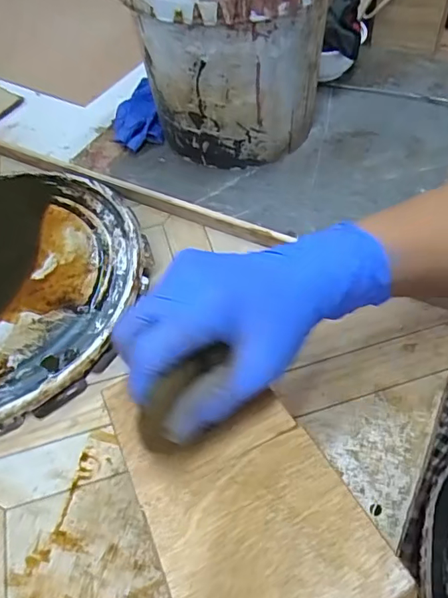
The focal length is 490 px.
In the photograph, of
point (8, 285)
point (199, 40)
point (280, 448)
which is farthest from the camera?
point (8, 285)

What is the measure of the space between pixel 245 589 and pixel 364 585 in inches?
1.82

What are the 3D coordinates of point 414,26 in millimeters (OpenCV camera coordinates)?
(257, -366, 655)

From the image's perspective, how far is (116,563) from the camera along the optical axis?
0.319 m

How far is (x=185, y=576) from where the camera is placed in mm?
203

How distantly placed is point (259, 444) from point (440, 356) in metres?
0.216

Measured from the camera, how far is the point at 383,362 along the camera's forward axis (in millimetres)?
394

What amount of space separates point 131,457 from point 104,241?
0.265 meters

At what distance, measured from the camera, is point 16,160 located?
57.5 cm

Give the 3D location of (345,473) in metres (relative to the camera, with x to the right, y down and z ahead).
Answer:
(0.086, 0.122, 0.342)

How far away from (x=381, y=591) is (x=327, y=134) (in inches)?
19.68

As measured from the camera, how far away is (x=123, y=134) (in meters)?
0.576

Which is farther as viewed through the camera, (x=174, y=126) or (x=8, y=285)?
(x=8, y=285)

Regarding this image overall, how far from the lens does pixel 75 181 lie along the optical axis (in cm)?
52.3

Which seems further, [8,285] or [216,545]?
[8,285]

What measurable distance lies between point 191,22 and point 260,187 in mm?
170

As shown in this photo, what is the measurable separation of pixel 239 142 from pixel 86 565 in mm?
400

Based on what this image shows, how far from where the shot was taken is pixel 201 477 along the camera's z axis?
9.41 inches

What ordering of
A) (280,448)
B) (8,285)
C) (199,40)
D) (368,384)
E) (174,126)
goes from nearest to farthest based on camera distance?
(280,448) → (368,384) → (199,40) → (174,126) → (8,285)

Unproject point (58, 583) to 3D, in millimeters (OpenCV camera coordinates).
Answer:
(-104, 179, 315)

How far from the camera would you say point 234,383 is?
0.767 feet

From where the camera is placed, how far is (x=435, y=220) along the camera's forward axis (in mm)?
302

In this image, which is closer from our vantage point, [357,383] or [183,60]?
[357,383]
